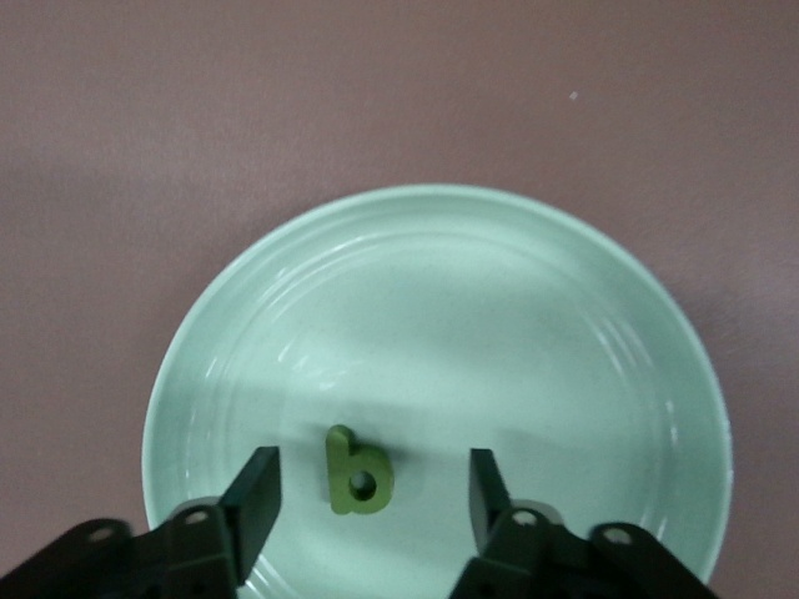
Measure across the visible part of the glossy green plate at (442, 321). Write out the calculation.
Physical span ≈ 18.7 cm
Opposite edges: (148, 410), (713, 373)
Apparent span = √((713 - 148)² + (410 - 373)²) = 566 px
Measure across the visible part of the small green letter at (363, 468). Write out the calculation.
Physical span ≈ 2.2 cm
Opposite edges: (329, 471), (390, 466)
Apparent span = √((390 - 329)² + (471 - 466)²) = 61 px
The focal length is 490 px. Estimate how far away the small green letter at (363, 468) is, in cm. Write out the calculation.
Depth = focal length × physical span / apparent span = 490 × 2.2 / 61 = 17.7 cm
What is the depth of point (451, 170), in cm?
17.9
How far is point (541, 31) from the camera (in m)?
0.174
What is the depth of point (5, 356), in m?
0.189
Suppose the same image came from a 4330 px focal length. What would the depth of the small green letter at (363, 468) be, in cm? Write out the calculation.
Depth = focal length × physical span / apparent span = 4330 × 2.2 / 61 = 156.2 cm
